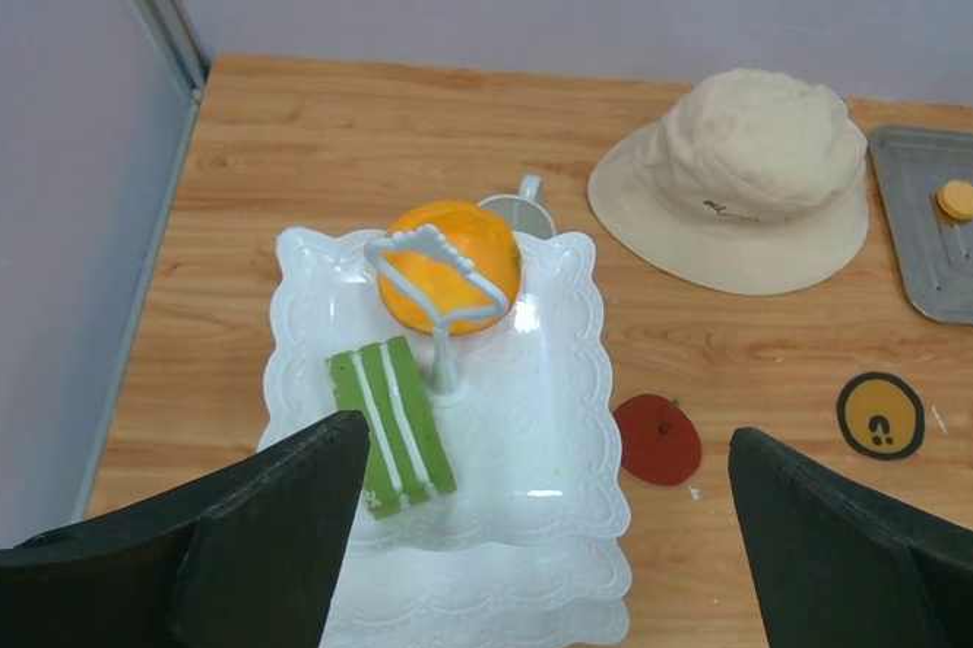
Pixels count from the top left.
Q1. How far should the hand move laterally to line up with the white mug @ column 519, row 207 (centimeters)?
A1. 3.2 centimeters to the left to line up with the white mug @ column 519, row 207.

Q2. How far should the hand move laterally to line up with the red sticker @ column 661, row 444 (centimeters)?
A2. 9.2 centimeters to the right to line up with the red sticker @ column 661, row 444.

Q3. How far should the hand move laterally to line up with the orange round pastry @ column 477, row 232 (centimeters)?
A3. 3.4 centimeters to the left to line up with the orange round pastry @ column 477, row 232.

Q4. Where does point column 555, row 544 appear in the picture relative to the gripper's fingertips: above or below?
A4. Point column 555, row 544 appears below the gripper's fingertips in the picture.

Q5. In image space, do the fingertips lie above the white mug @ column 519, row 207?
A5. No.

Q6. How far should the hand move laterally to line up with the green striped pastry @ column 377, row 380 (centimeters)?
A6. 6.8 centimeters to the left to line up with the green striped pastry @ column 377, row 380.

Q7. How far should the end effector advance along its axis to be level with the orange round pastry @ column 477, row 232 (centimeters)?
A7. I'd say 13.4 centimeters.

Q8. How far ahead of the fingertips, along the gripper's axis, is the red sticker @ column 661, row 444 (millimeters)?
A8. The red sticker @ column 661, row 444: 212 millimeters.

